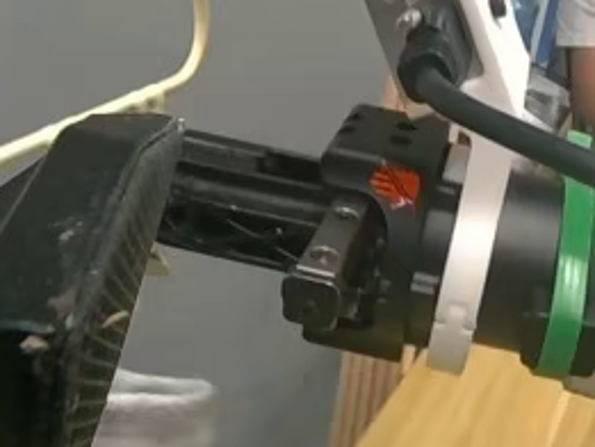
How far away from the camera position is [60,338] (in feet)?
0.208

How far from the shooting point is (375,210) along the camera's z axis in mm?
218

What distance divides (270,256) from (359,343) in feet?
0.104

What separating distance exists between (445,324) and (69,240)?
0.523 ft

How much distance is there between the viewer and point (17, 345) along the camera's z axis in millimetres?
63

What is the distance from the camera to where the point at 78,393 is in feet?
0.221

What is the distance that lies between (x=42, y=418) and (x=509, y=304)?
0.551 ft

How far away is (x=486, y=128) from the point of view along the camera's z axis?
0.547ft

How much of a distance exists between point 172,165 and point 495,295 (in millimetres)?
139

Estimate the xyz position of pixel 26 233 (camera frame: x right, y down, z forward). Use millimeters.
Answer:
(-21, 1, 70)

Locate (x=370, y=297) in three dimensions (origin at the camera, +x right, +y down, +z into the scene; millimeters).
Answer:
(18, 18, 221)

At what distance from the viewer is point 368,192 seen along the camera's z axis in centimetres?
21.8

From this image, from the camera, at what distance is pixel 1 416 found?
65 mm

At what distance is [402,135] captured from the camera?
0.229 meters

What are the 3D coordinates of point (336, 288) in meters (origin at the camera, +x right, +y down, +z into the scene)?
(0.009, 0.014, 0.201)

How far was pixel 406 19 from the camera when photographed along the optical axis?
0.204 m
